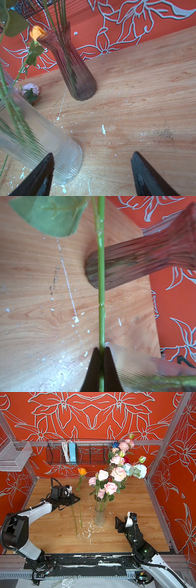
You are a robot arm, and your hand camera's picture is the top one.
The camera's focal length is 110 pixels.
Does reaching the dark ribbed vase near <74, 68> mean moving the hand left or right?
left
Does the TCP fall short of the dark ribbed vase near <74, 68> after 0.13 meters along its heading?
yes
